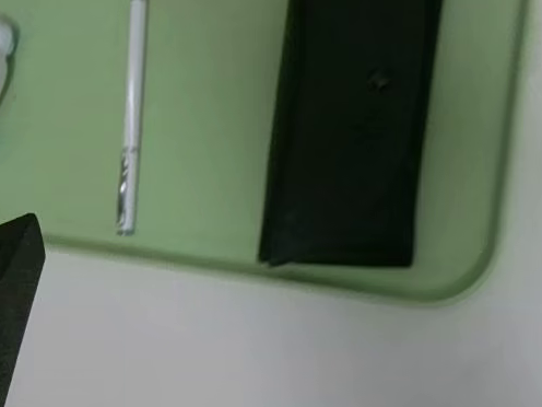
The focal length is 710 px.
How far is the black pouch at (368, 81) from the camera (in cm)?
32.1
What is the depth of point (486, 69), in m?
0.326
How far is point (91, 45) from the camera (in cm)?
41.2
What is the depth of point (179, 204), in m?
0.392
